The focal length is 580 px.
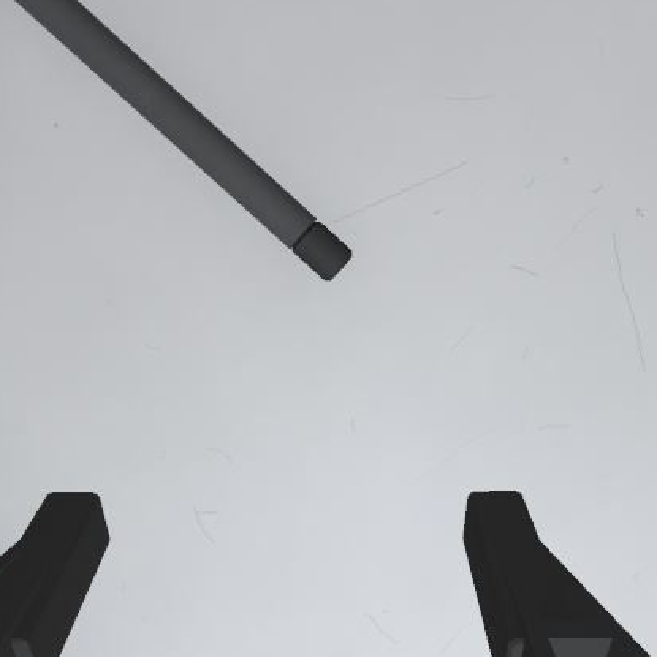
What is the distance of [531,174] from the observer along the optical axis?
0.148 metres

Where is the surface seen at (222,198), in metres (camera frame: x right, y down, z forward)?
(-0.028, -0.034, 0.152)

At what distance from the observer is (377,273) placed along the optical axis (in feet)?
0.505

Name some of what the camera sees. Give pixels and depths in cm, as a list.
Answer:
- pen (154, 97): 13.8 cm

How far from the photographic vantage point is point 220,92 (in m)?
0.148

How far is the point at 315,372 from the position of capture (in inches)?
6.28

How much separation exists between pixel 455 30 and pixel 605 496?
5.10 inches

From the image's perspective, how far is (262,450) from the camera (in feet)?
0.538

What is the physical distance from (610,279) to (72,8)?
0.489 ft

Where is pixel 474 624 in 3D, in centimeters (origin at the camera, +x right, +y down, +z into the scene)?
(4.2, 8.5, 17.1)

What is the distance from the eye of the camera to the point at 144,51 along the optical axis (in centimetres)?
14.6

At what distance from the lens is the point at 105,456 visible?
0.545 feet

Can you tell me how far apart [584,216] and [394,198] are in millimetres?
49

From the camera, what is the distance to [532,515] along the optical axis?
164 mm
